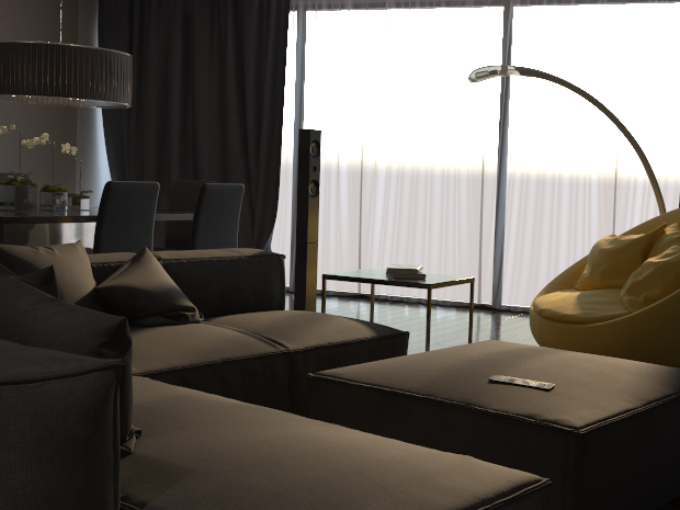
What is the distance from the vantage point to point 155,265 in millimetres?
4037

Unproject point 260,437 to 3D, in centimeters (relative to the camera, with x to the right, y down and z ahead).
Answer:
(-18, 42, 231)

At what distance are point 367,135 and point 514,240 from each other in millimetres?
1557

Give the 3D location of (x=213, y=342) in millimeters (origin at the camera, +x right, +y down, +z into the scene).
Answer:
(-444, 313, 3588)

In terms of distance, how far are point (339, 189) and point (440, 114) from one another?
3.60ft

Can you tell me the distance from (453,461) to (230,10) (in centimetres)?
691

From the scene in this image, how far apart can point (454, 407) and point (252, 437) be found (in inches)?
29.8

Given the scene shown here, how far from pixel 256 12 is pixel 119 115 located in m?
1.77

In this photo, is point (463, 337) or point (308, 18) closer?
point (463, 337)

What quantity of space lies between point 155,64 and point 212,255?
15.9 ft

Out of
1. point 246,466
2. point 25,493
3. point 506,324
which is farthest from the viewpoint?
point 506,324

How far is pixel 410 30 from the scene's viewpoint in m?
7.90

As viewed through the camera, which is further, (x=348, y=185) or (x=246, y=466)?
(x=348, y=185)

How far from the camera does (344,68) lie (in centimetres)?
825

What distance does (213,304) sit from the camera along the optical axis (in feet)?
14.4

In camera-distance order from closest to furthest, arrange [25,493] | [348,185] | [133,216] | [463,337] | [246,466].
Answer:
[25,493]
[246,466]
[133,216]
[463,337]
[348,185]

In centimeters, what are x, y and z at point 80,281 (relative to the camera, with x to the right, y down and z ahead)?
(-93, 9, 374)

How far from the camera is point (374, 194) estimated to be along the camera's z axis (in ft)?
26.7

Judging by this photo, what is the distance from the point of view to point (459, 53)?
7778 millimetres

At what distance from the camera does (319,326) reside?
158 inches

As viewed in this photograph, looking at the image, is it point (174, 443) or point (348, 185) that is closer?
point (174, 443)

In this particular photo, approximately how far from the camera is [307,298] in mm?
5063

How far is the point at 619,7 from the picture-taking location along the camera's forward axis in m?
7.10
